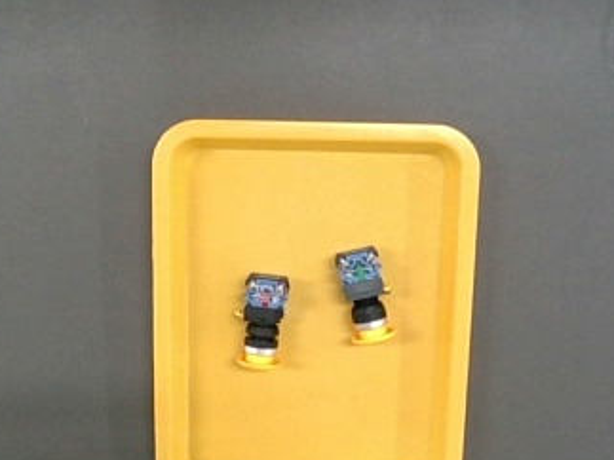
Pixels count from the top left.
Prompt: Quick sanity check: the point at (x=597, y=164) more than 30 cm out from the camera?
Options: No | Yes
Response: Yes

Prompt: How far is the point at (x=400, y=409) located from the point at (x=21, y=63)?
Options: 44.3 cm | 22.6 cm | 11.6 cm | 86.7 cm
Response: 44.3 cm

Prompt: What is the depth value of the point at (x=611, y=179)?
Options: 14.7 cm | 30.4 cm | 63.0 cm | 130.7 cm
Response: 63.0 cm

